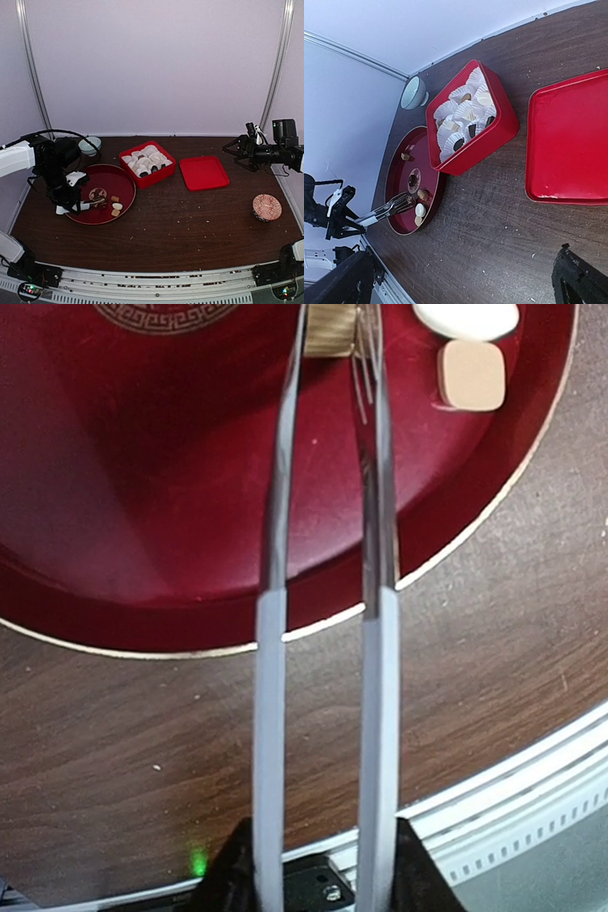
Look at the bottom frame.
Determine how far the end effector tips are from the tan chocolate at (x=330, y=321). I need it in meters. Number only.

0.151

